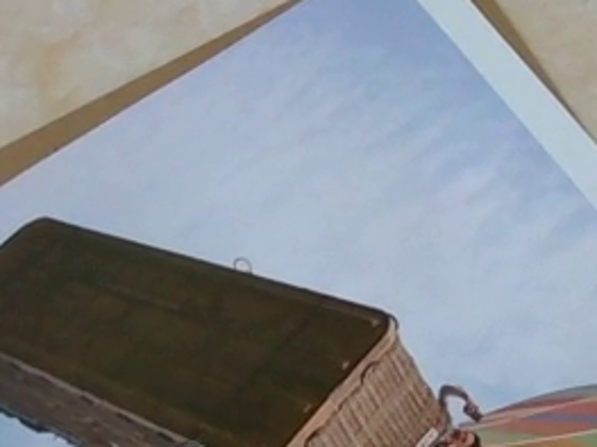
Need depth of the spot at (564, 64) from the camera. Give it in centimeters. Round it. about 40 cm
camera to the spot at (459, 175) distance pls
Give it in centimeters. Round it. about 39 cm
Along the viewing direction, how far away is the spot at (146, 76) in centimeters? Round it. about 45 cm
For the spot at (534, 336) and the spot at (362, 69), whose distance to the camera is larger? the spot at (362, 69)
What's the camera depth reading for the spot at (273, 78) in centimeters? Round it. about 43 cm
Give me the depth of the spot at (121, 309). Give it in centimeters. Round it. about 40 cm
